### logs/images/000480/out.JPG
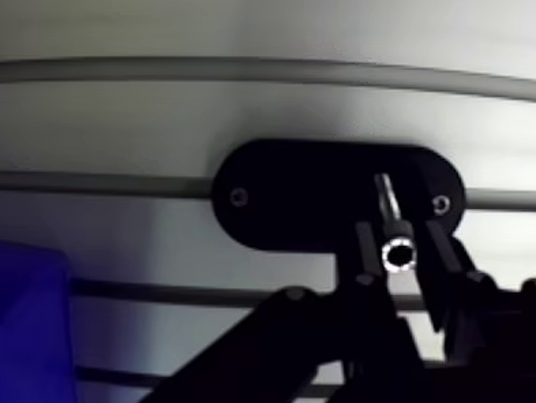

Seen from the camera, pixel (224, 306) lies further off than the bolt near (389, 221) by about 6.1cm.
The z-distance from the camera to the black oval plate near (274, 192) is 20.8cm.
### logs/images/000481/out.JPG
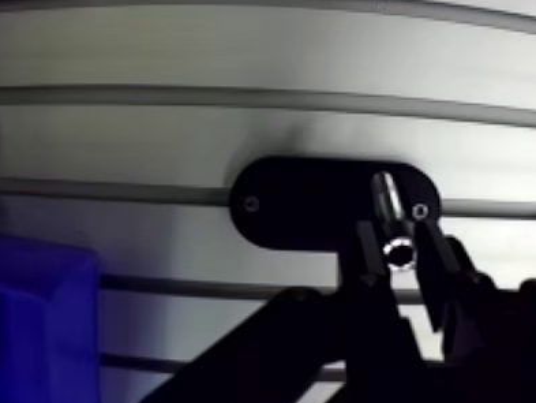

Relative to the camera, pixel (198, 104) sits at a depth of 25.4cm.
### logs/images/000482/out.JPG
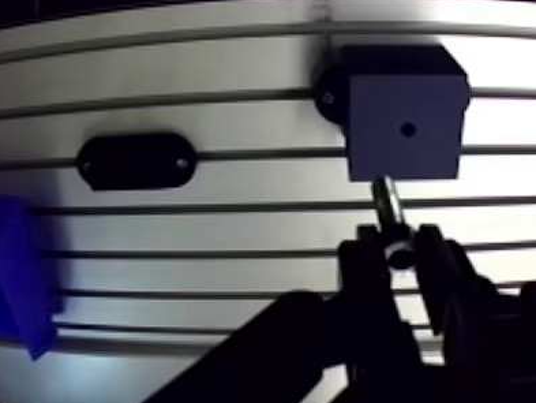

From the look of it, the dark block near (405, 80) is 30.5cm from the camera.
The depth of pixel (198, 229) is 46.0cm.
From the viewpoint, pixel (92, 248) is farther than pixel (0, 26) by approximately 11.0cm.
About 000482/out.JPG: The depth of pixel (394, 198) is 19.2cm.
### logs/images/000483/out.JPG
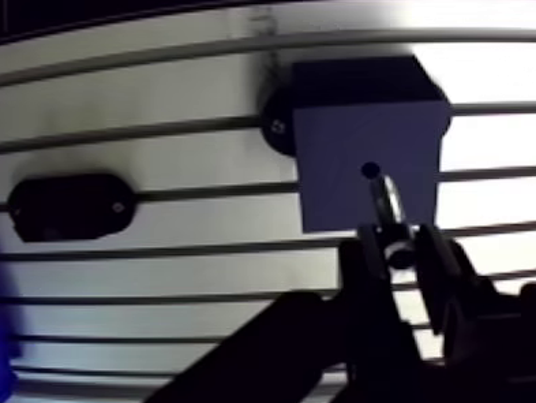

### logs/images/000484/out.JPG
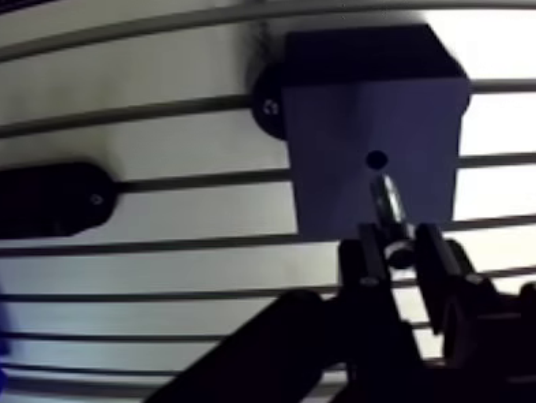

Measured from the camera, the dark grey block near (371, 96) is 20.3cm away.
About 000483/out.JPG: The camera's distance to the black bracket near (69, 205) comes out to 35.1cm.
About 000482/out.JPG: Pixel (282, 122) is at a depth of 40.1cm.
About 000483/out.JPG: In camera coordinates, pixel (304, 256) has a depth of 38.7cm.
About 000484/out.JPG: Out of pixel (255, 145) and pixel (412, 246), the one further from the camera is pixel (255, 145).
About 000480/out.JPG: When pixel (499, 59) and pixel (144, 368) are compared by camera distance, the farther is pixel (144, 368).
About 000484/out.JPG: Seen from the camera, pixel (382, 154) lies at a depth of 21.8cm.
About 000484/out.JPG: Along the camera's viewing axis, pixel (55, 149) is 31.0cm out.
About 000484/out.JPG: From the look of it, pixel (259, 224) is 33.6cm from the camera.
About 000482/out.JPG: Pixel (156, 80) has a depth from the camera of 38.9cm.
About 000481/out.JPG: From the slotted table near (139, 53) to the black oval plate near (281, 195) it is 10.0cm.
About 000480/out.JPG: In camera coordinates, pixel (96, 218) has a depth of 22.6cm.
